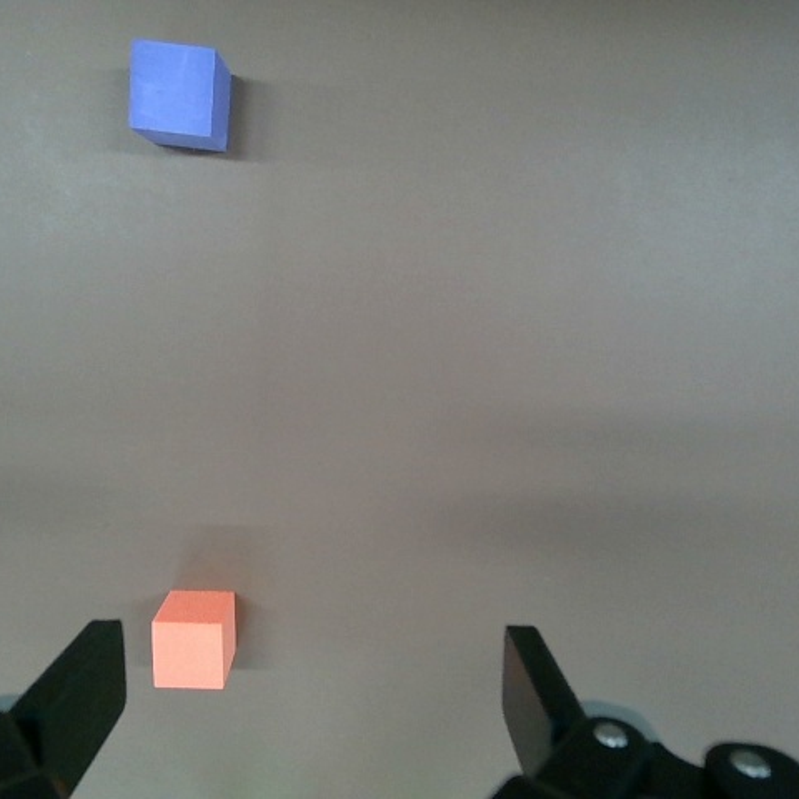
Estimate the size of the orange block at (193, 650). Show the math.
Physical span ≈ 8.2 cm
Endpoints: (193, 591), (193, 688)
Span in the image = 688 − 591 = 97 px
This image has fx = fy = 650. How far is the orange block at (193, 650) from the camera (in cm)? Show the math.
Distance = focal length × physical span ÷ span in the image = 650 × 8.2 ÷ 97 = 54.9 cm
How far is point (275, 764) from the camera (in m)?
0.637
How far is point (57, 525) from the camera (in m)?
0.583
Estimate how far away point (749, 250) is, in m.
0.548
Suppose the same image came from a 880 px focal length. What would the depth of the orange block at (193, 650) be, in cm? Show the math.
Distance = focal length × physical span ÷ span in the image = 880 × 8.2 ÷ 97 = 74.4 cm
